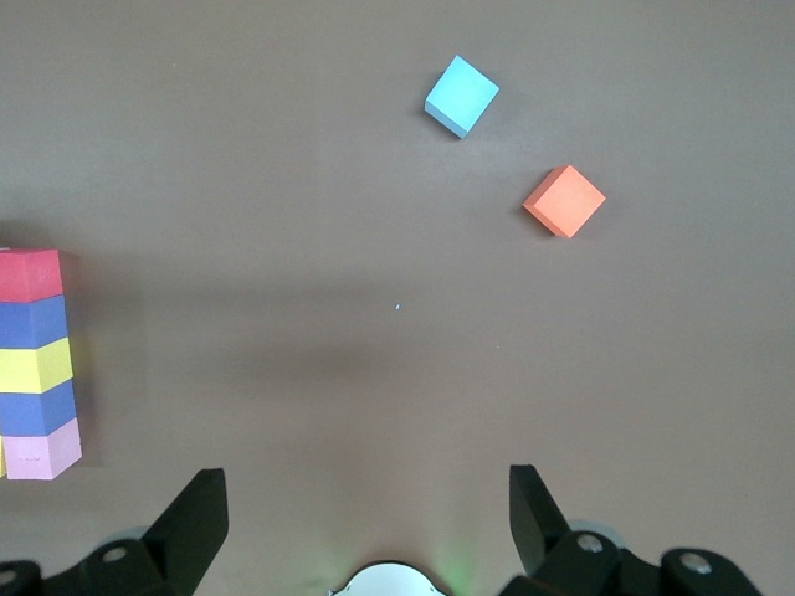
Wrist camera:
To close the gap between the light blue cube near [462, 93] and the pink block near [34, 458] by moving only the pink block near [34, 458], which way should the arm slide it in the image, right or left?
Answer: right
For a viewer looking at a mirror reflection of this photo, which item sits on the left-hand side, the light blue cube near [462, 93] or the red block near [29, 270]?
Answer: the light blue cube
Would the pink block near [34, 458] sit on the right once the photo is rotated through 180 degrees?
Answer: yes
